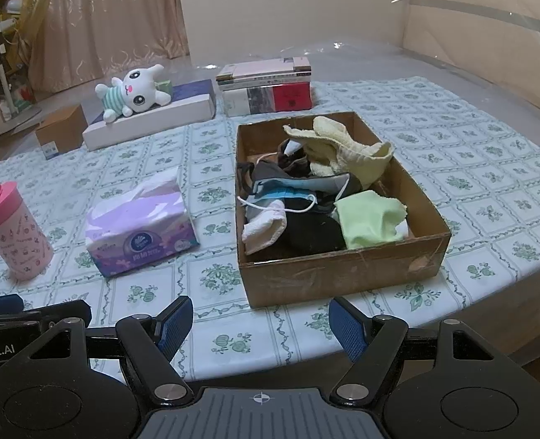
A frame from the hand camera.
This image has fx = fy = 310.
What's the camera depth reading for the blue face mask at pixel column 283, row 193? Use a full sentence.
The distance from the camera to the blue face mask at pixel column 283, row 193 is 382 mm.
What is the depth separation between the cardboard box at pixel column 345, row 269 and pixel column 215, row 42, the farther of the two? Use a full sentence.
With the cardboard box at pixel column 345, row 269 set to zero depth, pixel column 215, row 42 sits at 1090 mm.
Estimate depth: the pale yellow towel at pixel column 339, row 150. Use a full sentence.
The distance between the lens and the pale yellow towel at pixel column 339, row 150 is 390 mm.
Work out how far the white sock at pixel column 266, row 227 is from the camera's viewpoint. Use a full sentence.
The z-distance from the camera to the white sock at pixel column 266, row 227 is 315 mm.
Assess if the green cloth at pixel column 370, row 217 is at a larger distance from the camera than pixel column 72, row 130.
no
